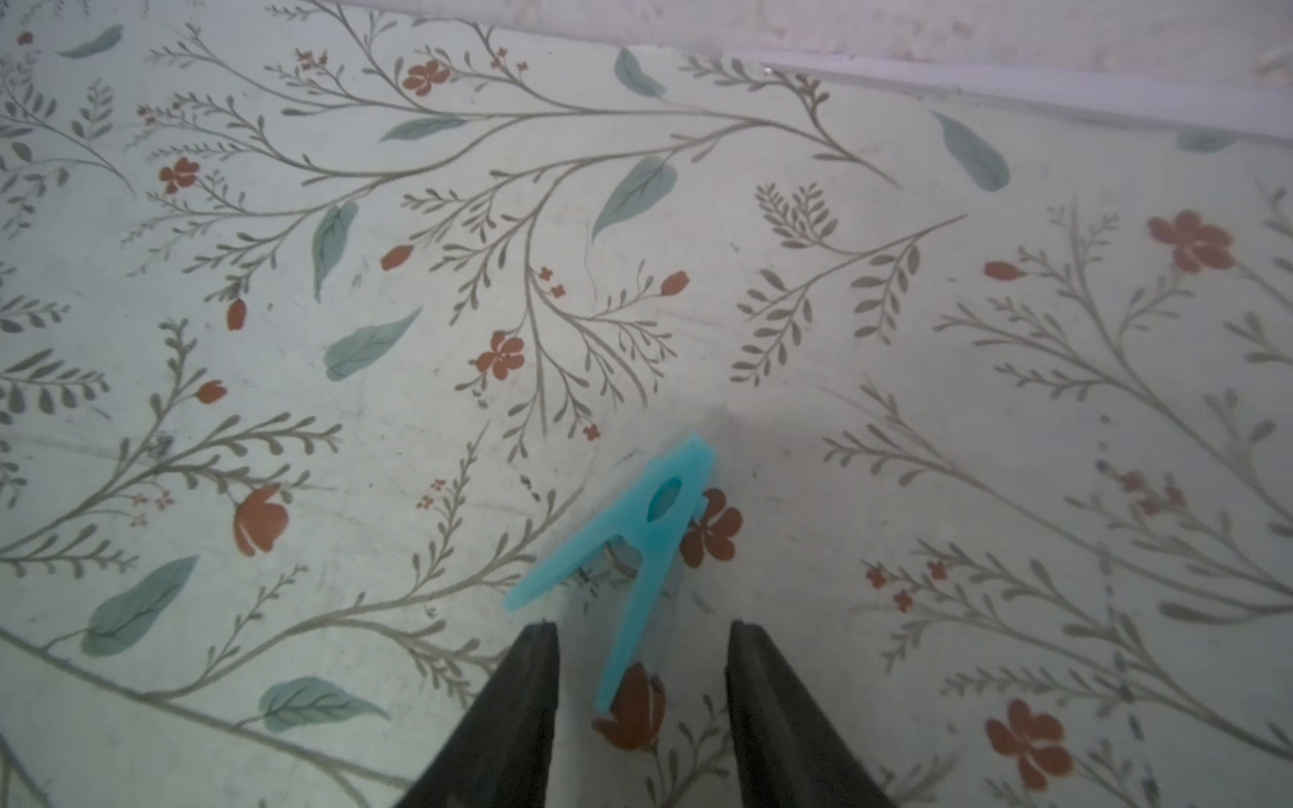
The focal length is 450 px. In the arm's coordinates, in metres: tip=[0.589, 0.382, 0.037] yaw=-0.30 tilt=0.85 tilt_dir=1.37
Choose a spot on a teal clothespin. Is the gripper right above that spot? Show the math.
Teal clothespin: pixel (644, 532)
Where the gripper would land: (646, 651)
Error right in the image: about 0.000 m
Error up in the image: about 0.022 m
Image right, in the arm's axes = (cos(yaw), sin(yaw)) = (cos(-0.30), sin(-0.30)) = (0.955, -0.296)
Image up, in the arm's axes = (-sin(yaw), cos(yaw)) = (0.296, 0.955)
Move = error right * image right + error up * image up = 0.000 * (0.955, -0.296) + 0.022 * (0.296, 0.955) = (0.007, 0.021) m
Goal = tip + move = (0.589, 0.382) + (0.007, 0.021) = (0.596, 0.403) m
Length of the move = sqrt(0.007^2 + 0.021^2) = 0.022 m
Lined up (within 0.02 m)? 0.022 >= 0.02, so no
